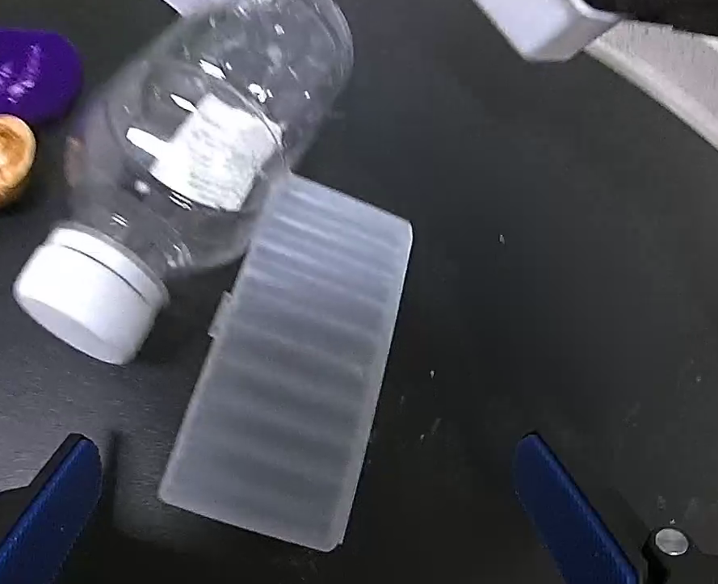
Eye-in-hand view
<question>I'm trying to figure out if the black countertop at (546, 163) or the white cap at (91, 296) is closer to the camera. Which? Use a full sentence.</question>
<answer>Measured from the camera, the closer of the black countertop at (546, 163) and the white cap at (91, 296) is the white cap.</answer>
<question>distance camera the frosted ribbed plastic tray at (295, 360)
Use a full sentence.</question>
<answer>The camera is separated from the frosted ribbed plastic tray at (295, 360) by 14.0 cm.</answer>
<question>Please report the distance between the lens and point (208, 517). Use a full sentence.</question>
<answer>Point (208, 517) appears at a camera distance of 11.5 cm.</answer>
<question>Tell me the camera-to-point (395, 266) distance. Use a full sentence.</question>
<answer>Point (395, 266) sits 16.0 cm from the camera.</answer>
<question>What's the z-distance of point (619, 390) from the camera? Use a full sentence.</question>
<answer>From the lens, point (619, 390) is about 18.1 cm away.</answer>
